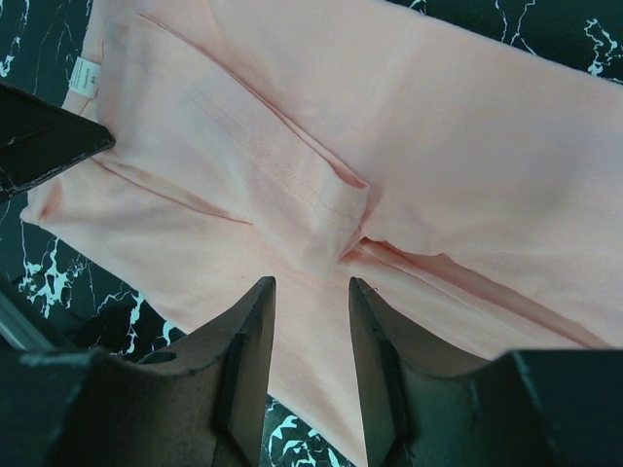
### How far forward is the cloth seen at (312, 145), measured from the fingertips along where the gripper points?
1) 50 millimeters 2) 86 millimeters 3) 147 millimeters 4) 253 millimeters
2

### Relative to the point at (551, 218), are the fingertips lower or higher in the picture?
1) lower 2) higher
1

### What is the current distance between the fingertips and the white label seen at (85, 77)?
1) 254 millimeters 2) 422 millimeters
1

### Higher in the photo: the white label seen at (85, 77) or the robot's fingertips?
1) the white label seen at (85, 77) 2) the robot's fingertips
1

